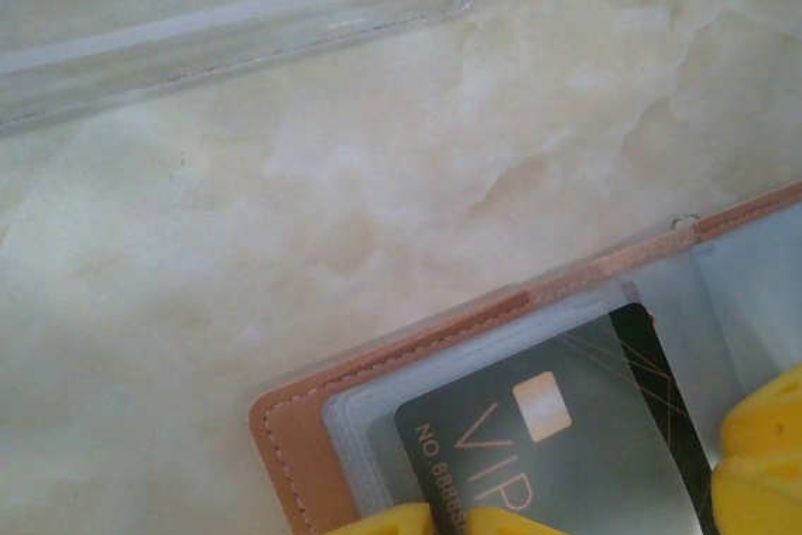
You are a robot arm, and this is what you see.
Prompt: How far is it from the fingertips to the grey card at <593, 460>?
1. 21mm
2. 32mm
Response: 2

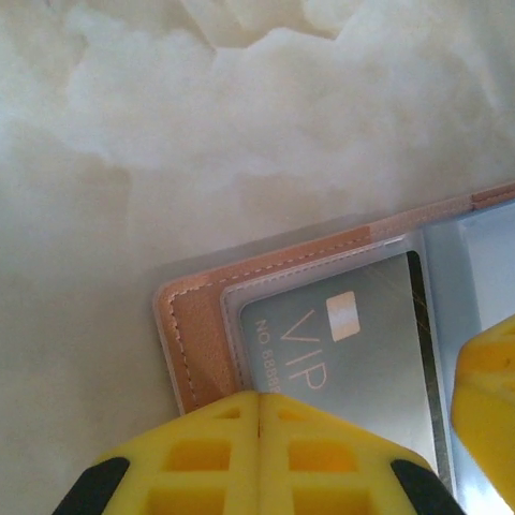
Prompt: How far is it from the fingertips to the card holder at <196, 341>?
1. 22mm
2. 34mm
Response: 1

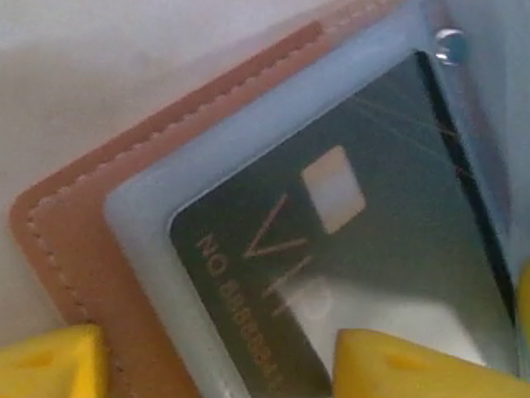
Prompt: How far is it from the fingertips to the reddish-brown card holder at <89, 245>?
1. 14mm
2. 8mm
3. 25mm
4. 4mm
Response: 3

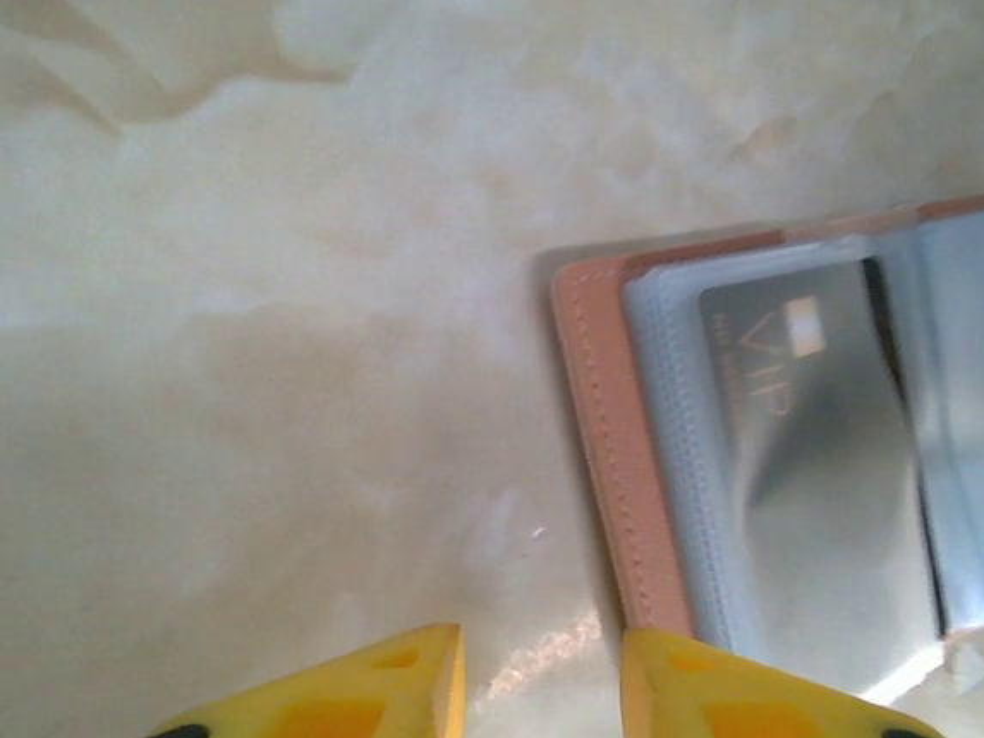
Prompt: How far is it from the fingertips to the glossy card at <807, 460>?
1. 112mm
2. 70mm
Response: 2

